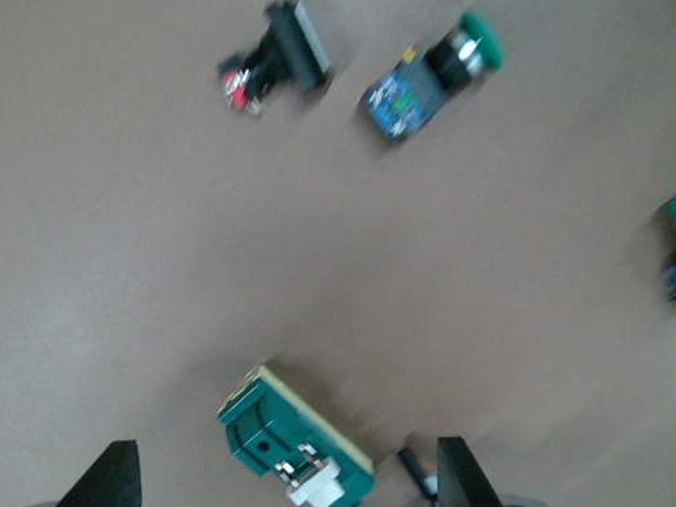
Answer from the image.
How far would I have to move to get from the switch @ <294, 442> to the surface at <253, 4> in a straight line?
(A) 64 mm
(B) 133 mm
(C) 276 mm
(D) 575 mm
(C) 276 mm
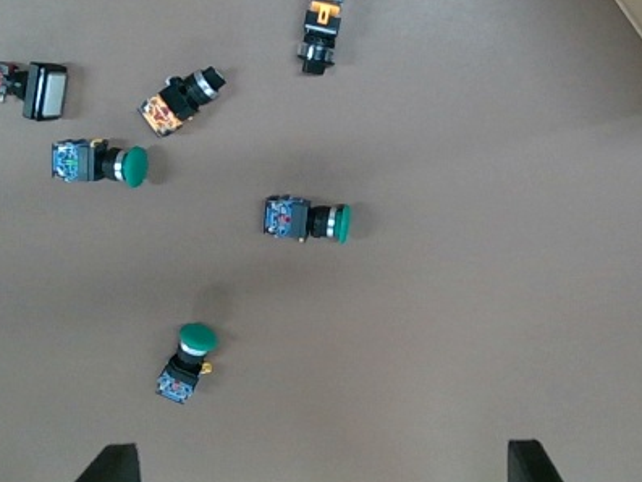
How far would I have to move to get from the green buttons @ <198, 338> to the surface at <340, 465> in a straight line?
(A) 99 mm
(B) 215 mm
(B) 215 mm
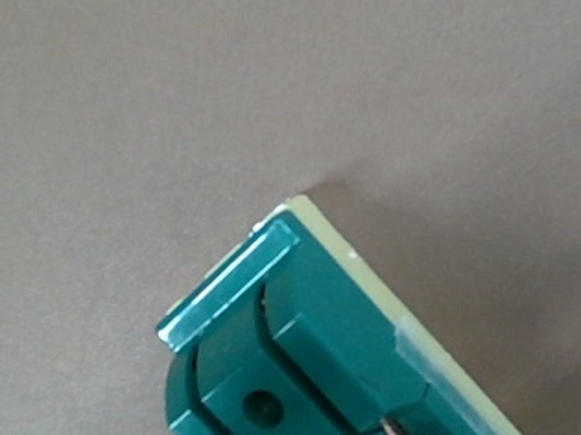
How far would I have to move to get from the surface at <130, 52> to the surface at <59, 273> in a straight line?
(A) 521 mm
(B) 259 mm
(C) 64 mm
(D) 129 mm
(C) 64 mm
